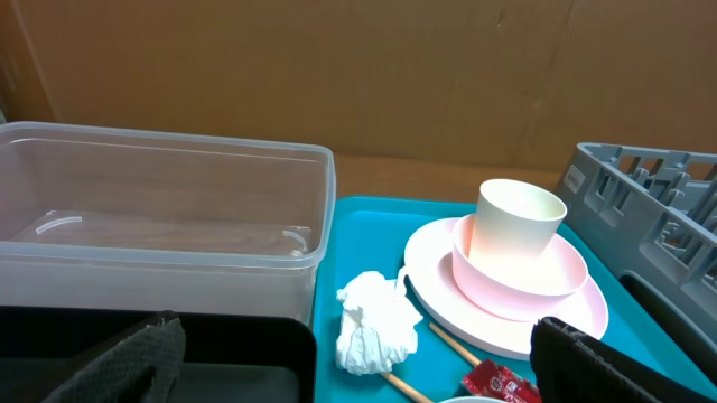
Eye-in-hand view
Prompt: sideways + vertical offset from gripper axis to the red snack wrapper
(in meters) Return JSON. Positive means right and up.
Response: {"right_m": 0.087, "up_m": -0.138}

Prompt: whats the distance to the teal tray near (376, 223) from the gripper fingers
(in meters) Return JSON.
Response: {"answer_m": 0.347}

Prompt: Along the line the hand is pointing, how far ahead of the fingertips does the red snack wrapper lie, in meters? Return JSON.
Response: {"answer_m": 0.091}

